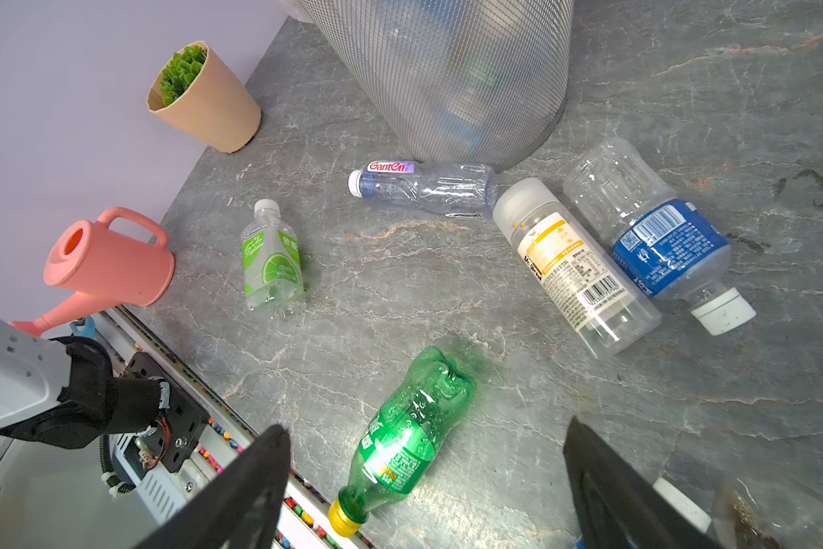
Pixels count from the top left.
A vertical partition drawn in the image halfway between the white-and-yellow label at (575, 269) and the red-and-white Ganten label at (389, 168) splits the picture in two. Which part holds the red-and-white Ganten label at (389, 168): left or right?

left

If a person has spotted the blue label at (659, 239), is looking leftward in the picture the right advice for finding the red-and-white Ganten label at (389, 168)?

yes

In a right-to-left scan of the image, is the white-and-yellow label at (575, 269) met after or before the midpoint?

before

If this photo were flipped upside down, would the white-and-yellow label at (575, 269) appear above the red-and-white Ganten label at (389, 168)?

yes

